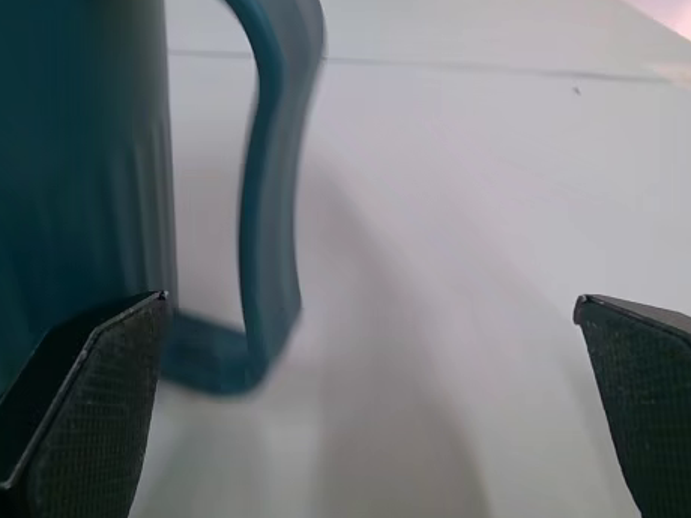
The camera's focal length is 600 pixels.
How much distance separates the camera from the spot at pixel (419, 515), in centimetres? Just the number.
10.9
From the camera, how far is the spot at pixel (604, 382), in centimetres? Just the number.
9.3
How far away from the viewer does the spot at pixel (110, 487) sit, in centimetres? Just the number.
7.0
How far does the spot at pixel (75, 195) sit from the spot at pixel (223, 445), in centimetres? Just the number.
5.7
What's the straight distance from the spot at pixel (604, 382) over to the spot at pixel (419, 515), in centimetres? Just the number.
4.2
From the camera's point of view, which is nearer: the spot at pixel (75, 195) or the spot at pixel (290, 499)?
spot at pixel (75, 195)
